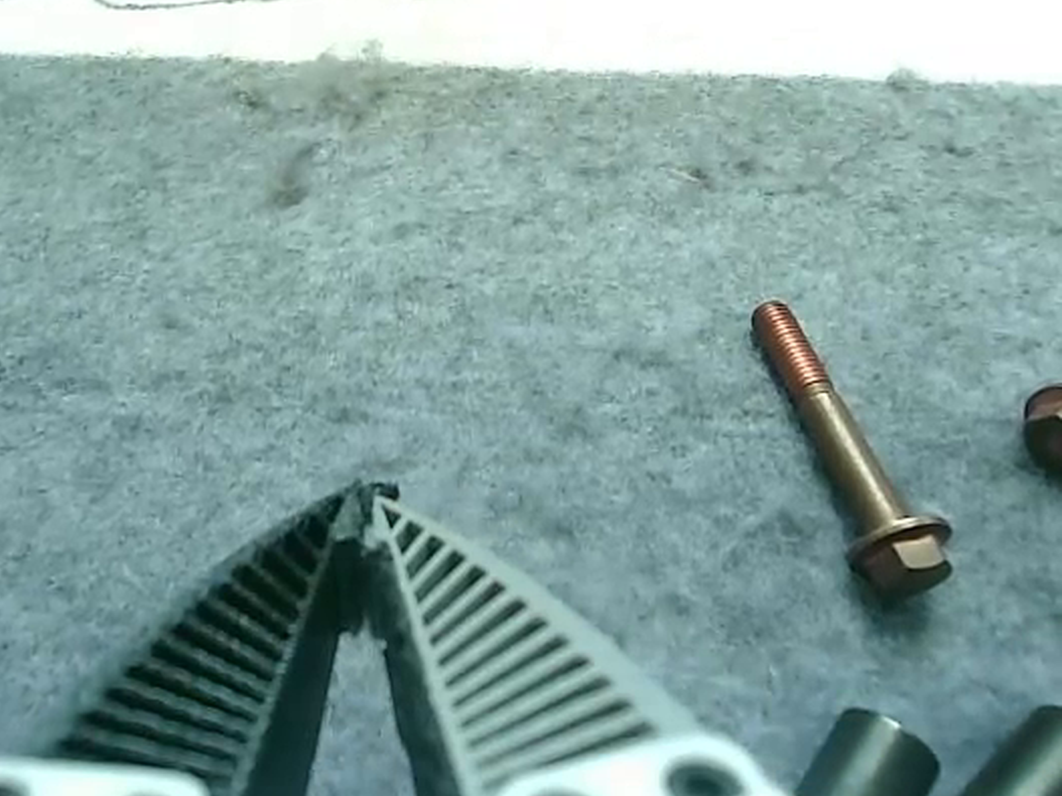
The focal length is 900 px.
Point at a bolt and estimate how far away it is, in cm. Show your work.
Pixel: (1042, 418)
Opposite edges: (1042, 387), (1042, 466)
Span in pixels = 466 - 387 = 79 px
Actual span ≈ 1.8 cm
Distance = focal length · actual span / span in pixels = 900 · 1.8 / 79 = 20.5 cm
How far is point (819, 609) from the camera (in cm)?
19.0
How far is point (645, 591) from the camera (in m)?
0.195
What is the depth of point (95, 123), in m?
0.297
